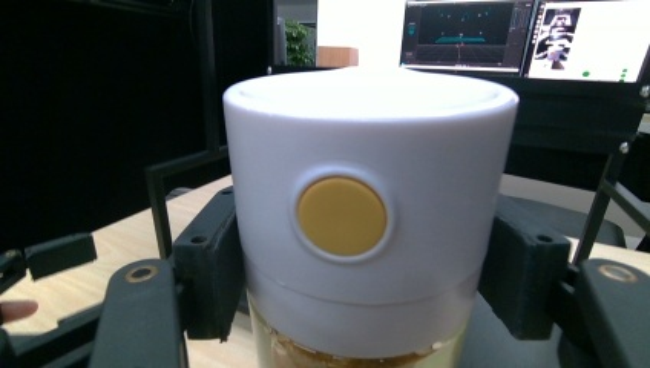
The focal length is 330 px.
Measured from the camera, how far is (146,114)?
4.581 ft

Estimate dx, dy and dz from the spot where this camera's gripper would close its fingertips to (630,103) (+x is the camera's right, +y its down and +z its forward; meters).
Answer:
(0.224, -0.068, 0.140)

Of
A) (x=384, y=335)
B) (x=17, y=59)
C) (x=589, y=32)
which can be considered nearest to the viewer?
(x=384, y=335)

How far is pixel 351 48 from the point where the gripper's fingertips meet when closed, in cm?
388.8

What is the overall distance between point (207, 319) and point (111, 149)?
56.86 inches

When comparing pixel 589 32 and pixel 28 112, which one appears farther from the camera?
pixel 589 32

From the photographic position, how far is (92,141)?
1.196m

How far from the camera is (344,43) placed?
3744mm

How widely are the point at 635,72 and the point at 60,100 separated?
2185mm

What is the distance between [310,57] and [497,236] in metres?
4.220

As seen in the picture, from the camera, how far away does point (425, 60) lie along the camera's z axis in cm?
178.0

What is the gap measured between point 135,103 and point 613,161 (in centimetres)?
149.5

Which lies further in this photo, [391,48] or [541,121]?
[391,48]

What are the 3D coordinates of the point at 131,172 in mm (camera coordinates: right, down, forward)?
(-798, -46, 1367)

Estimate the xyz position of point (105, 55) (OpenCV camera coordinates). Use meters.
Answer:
(-0.794, -0.461, 1.196)

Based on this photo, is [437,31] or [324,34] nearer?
[437,31]

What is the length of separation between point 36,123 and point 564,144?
4.376 ft

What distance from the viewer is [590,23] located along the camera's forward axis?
140.9cm

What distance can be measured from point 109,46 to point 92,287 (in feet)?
3.818

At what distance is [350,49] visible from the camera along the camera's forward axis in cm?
369.7

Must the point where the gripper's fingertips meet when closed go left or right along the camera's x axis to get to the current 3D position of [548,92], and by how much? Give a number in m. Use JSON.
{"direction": "right", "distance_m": 0.177}

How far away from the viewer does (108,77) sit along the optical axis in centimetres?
121.7

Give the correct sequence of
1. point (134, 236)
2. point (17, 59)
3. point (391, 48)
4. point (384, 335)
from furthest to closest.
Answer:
point (391, 48)
point (17, 59)
point (134, 236)
point (384, 335)

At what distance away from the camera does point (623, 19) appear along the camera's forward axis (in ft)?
4.454

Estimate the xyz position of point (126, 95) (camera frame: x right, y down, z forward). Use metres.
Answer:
(-0.777, -0.344, 1.298)

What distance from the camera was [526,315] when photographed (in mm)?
70

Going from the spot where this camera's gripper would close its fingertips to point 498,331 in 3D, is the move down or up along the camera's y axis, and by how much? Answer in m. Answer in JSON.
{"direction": "down", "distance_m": 0.128}
